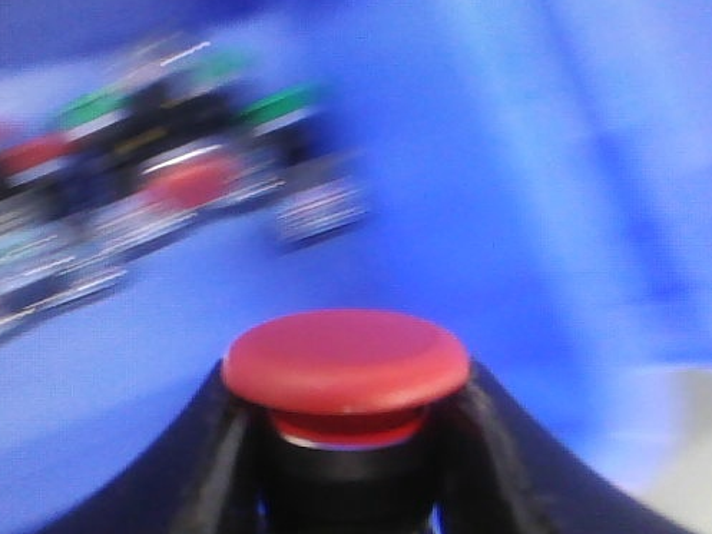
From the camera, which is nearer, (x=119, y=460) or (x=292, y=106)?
(x=119, y=460)

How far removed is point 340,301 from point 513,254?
14.9 cm

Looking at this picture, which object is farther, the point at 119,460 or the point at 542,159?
the point at 119,460

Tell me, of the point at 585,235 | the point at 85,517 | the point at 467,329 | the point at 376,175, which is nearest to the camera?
the point at 85,517

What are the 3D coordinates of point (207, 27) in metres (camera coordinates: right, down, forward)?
(-0.085, -0.137, 0.400)

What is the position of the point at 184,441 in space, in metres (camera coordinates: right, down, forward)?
(-0.023, 0.023, 0.093)

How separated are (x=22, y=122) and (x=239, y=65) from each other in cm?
11.9

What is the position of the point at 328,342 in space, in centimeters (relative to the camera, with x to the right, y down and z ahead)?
(-0.4, 1.2, 11.4)

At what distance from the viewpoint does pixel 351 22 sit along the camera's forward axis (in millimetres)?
288

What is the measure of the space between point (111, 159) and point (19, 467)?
0.480ft

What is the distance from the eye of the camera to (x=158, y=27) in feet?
1.28

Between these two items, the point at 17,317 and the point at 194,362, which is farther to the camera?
the point at 194,362

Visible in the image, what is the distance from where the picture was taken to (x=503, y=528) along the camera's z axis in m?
0.08

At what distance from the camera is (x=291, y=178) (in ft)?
1.18

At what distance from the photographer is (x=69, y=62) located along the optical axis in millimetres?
371

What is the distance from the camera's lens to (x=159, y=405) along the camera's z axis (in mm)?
345

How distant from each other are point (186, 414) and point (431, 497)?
0.04 meters

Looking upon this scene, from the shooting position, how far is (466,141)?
25.0 centimetres

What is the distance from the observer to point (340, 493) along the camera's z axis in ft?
0.33

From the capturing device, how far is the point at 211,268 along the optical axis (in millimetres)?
367

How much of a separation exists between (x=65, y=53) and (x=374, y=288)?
20.6 centimetres

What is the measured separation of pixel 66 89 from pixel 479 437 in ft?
1.12

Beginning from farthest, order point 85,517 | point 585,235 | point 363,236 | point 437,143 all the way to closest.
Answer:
point 363,236 → point 437,143 → point 585,235 → point 85,517
